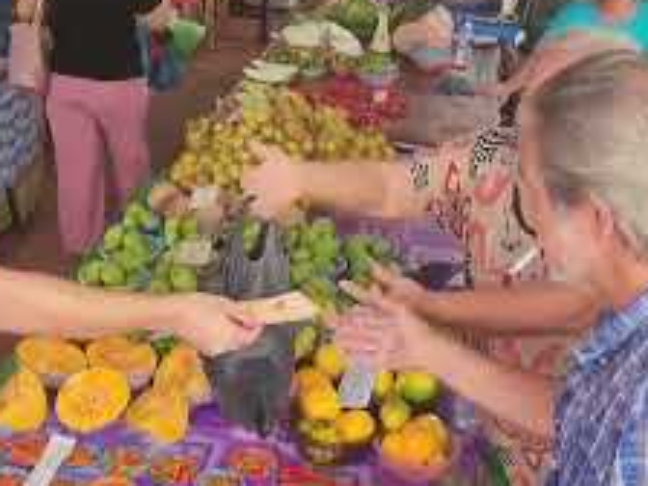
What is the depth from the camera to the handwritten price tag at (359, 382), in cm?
238.4
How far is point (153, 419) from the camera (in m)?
2.365
